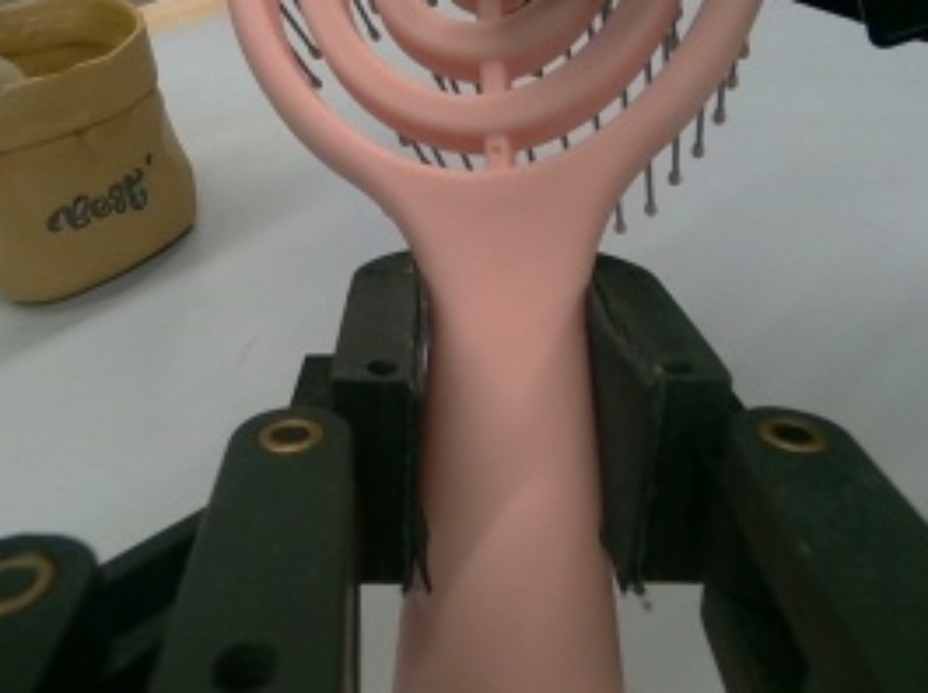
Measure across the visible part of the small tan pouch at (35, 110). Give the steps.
Physical size ≈ 10.1 cm
Opposite edges: (1, 7), (93, 283)
Size in the image = √((93 − 1)² + (283 − 7)²) = 291 px
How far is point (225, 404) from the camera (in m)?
0.224
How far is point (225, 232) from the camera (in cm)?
28.6
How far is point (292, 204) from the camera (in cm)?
29.7
